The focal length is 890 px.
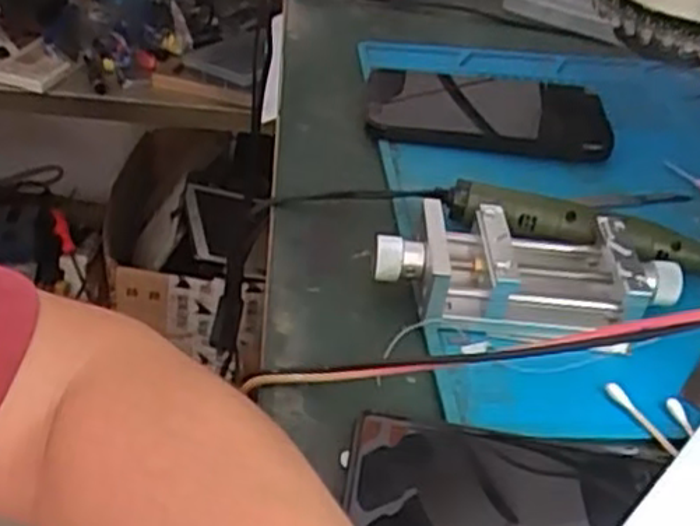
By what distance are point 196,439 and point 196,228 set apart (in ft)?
3.591

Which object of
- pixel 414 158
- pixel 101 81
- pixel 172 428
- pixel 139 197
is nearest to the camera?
pixel 172 428

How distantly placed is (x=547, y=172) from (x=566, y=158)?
0.070 ft

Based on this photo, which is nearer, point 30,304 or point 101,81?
point 30,304

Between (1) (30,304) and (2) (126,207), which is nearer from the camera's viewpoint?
(1) (30,304)

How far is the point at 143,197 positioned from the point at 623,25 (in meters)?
1.247

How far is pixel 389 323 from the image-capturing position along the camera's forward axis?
40.0cm

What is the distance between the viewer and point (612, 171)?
0.518m

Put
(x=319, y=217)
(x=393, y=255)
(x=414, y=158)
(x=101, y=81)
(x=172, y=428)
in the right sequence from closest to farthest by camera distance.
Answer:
(x=172, y=428), (x=393, y=255), (x=319, y=217), (x=414, y=158), (x=101, y=81)

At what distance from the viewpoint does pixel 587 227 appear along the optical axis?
435 millimetres

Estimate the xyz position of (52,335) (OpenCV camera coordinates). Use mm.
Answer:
(-96, 23, 283)

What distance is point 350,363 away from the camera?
36.2 centimetres

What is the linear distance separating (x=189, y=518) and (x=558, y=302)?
0.220 m

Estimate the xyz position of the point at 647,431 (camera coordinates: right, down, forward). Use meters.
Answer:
(0.122, 0.069, 0.366)

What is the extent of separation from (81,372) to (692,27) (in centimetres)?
28.3

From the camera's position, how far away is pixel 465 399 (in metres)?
0.367

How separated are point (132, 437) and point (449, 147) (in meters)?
0.319

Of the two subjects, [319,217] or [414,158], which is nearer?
[319,217]

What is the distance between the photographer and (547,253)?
16.84 inches

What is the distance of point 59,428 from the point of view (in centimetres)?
25.9

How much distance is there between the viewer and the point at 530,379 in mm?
380

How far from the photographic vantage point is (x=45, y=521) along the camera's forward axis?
27.5cm

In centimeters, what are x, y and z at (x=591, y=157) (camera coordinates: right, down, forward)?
(14.1, -6.2, 52.3)
